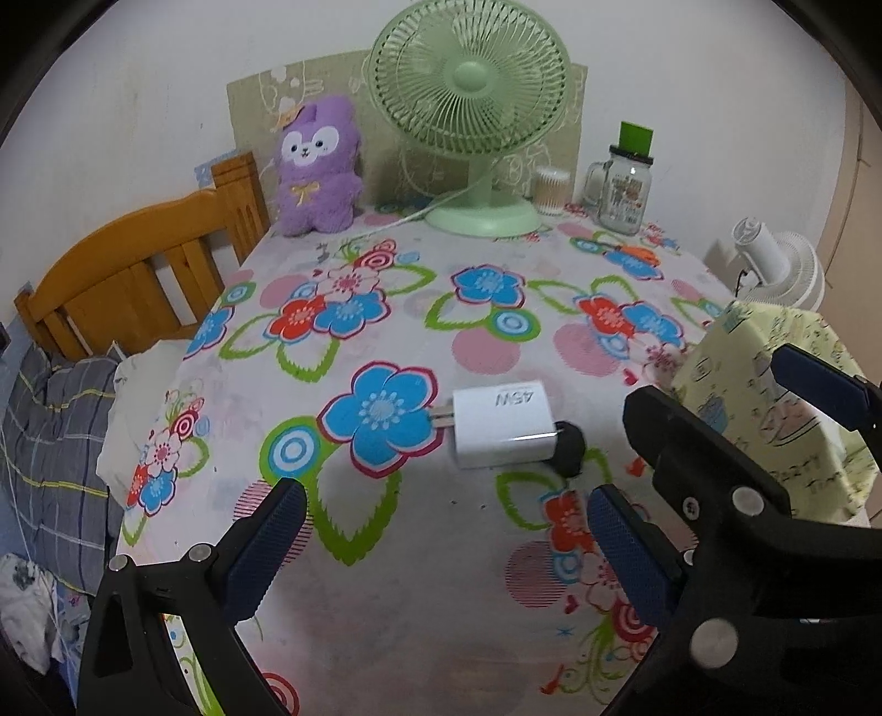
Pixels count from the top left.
[request] Tap the purple plush on its left side, camera view. Does the purple plush end up farther or closer, relative to the white charger?
[A] farther
[B] closer
[reply] [B]
[request] Using a depth slice that isolates whichever of the white charger and the purple plush is nearer, would the slice exclude the purple plush?
[A] yes
[B] no
[reply] [A]
[request] If a robot misplaced the purple plush onto the white charger's location, which direction in the image fixes it, right or left?
[A] left
[B] right
[reply] [A]
[request] For a loop over y counting down from height-1 in top-left-origin pixel coordinates, which is reached first, the purple plush or the white charger?
[A] the purple plush
[B] the white charger
[reply] [B]
[request] Adding atmospheric haze in post, where far objects fade toward gray, which of the white charger or the purple plush would fade more toward gray?
[A] the white charger
[B] the purple plush
[reply] [B]
